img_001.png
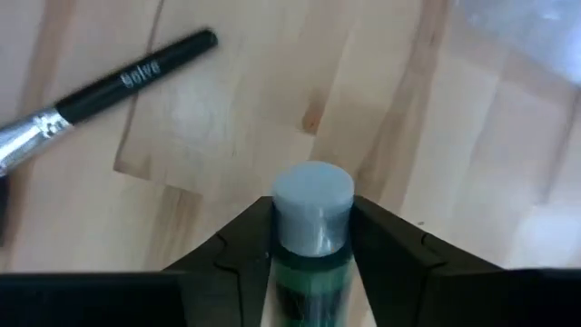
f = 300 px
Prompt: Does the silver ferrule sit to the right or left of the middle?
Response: Left.

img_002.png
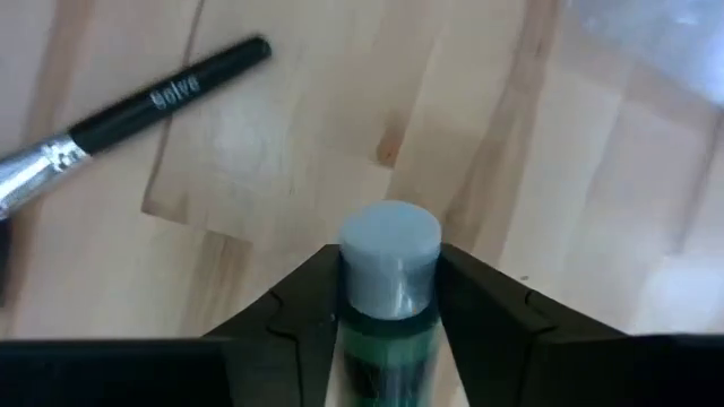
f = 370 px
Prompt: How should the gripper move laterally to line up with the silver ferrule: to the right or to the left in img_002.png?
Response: Left.

